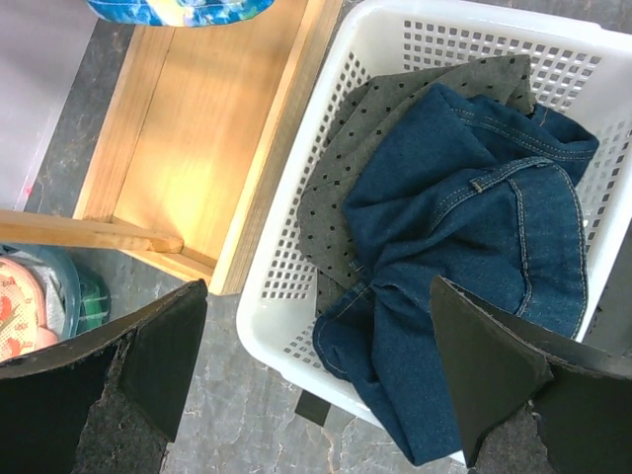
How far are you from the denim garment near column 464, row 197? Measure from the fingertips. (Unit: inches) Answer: My estimate: 6.7 inches.
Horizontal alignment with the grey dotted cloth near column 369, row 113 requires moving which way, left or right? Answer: My answer: right.
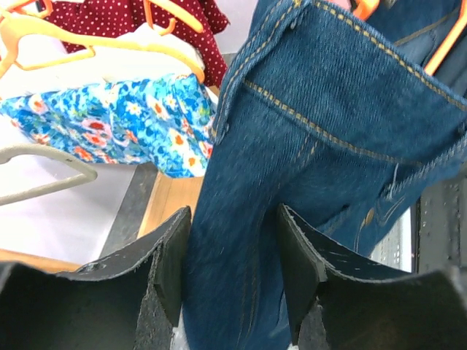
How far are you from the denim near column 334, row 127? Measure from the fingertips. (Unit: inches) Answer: My estimate: 2.5 inches.
